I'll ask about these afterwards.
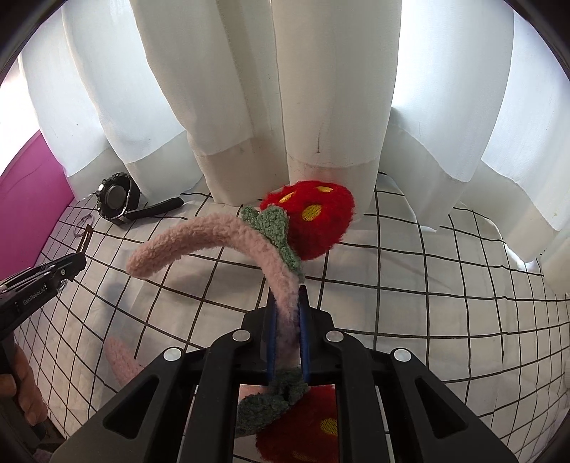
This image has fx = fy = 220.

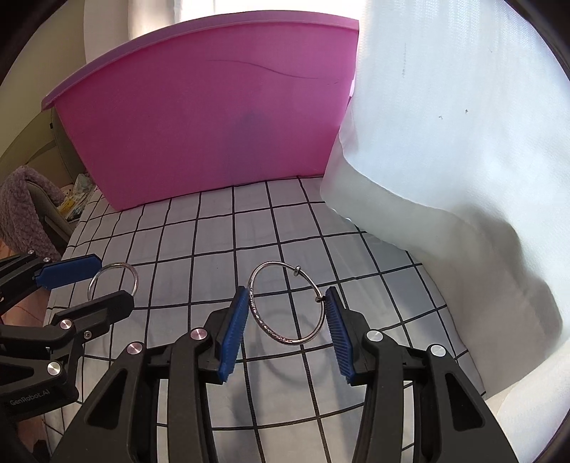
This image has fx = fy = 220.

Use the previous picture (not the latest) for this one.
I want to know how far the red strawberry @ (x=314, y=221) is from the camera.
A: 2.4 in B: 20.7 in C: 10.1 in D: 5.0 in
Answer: D: 5.0 in
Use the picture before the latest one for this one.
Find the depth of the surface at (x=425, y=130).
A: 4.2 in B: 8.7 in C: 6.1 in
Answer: C: 6.1 in
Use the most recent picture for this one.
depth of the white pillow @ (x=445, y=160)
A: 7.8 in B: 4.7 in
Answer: B: 4.7 in
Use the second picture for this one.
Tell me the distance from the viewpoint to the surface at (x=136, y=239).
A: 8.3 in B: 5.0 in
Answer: A: 8.3 in
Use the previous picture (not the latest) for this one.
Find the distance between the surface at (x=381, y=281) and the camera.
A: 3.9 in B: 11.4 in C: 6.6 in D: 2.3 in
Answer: C: 6.6 in
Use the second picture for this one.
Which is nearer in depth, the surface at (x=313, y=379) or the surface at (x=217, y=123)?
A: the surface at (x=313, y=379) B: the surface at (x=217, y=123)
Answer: A: the surface at (x=313, y=379)
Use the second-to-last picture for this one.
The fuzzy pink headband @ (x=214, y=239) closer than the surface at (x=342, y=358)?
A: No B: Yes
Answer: A: No
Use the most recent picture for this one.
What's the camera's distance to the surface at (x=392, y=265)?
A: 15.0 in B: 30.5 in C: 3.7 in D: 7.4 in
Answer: D: 7.4 in
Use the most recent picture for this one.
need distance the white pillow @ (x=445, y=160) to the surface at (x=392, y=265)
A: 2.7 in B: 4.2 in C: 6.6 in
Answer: B: 4.2 in
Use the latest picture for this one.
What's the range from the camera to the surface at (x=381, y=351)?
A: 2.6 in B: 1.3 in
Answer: A: 2.6 in
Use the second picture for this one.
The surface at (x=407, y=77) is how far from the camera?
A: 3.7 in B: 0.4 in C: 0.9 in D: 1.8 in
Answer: A: 3.7 in
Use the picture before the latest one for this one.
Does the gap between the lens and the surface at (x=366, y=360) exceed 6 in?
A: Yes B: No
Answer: B: No
